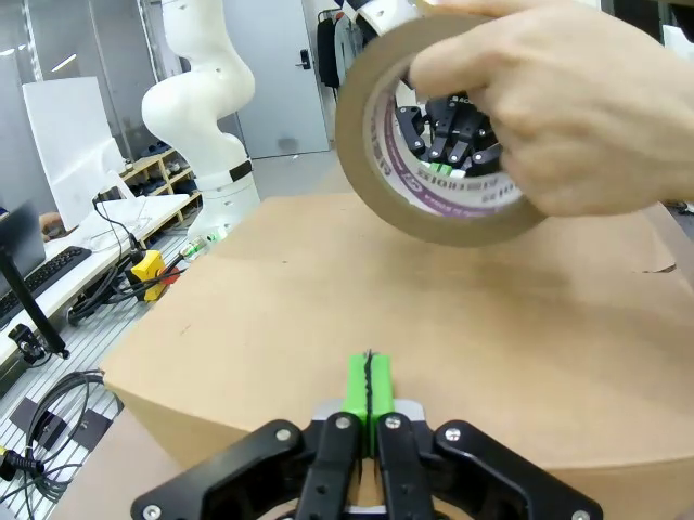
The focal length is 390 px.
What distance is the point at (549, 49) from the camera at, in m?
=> 0.109
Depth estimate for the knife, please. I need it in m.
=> Not in frame
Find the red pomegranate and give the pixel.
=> Red pomegranate not found
